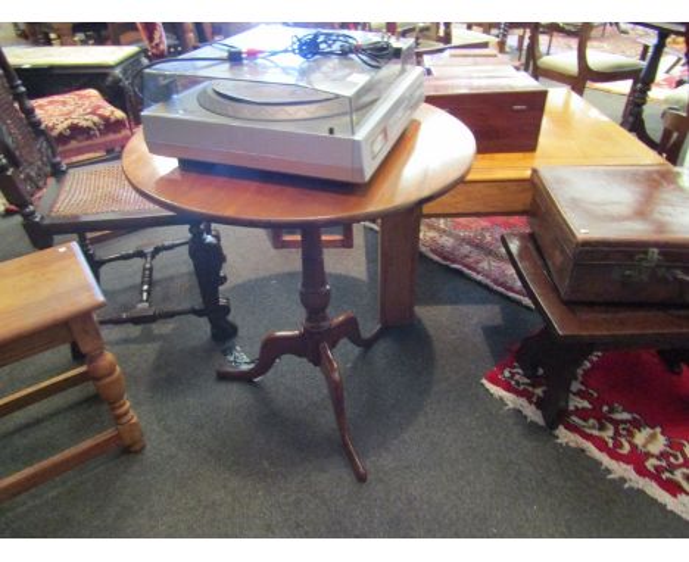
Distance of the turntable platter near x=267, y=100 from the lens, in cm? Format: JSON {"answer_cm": 96.9}
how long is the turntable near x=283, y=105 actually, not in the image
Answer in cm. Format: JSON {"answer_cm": 45.9}
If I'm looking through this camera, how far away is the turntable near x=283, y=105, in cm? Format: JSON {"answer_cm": 95.7}
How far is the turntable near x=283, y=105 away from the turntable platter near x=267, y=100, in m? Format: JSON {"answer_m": 0.032}
